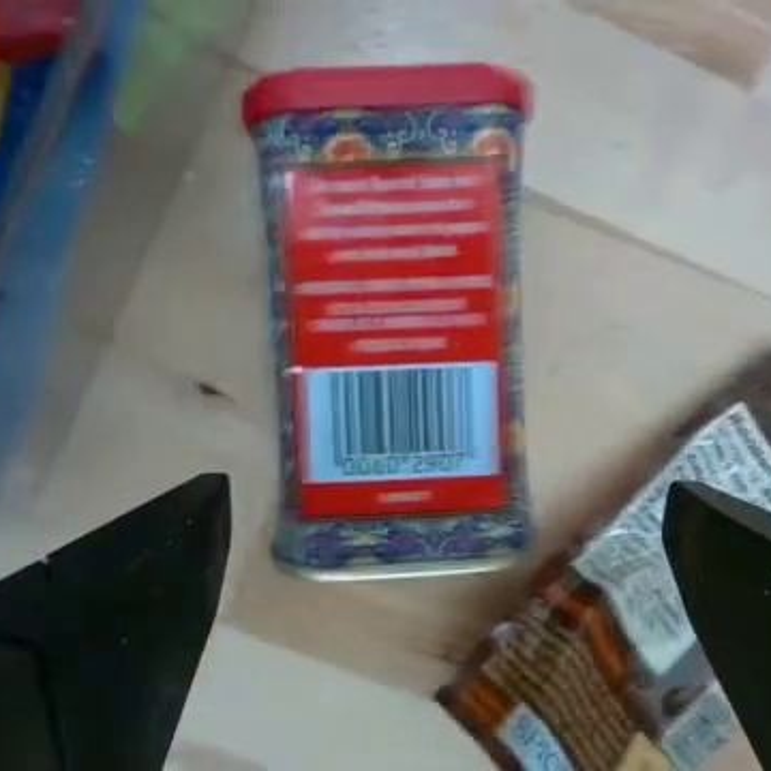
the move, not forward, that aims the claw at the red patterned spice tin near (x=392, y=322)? 1.0 cm left, then 2.7 cm up
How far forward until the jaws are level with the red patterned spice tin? ~0.9 cm
